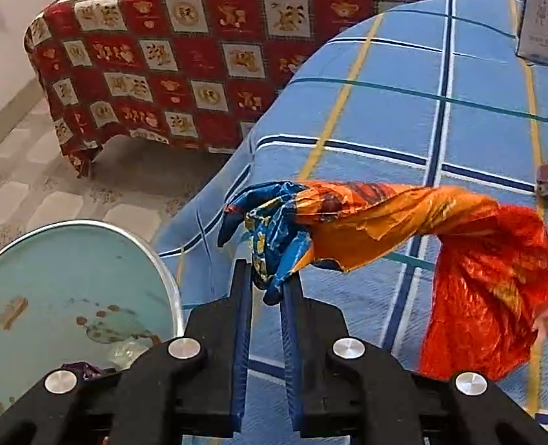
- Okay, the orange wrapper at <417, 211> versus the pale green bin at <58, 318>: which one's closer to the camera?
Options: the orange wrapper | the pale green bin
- the orange wrapper
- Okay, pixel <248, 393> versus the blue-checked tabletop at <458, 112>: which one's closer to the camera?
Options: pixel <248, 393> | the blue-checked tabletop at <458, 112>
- pixel <248, 393>
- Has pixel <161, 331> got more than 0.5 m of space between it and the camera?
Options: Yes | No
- No
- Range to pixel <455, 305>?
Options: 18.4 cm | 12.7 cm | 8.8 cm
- 12.7 cm
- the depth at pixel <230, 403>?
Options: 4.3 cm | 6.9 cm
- 6.9 cm
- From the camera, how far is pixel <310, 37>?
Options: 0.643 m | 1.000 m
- 0.643 m
